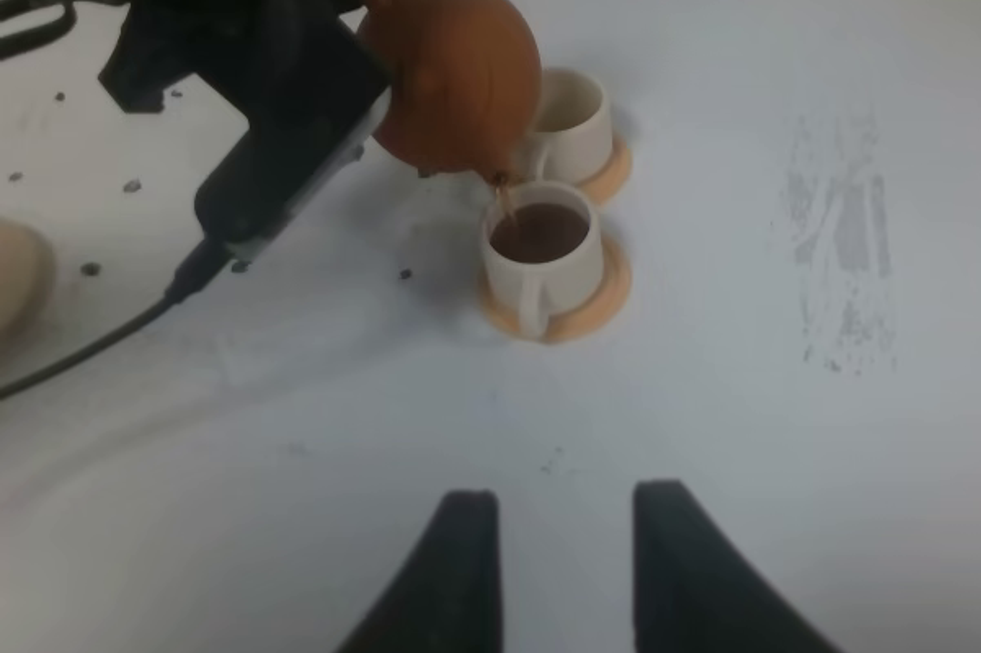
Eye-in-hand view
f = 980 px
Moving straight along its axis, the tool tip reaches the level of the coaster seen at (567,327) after 30.3cm.
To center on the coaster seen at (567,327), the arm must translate right.
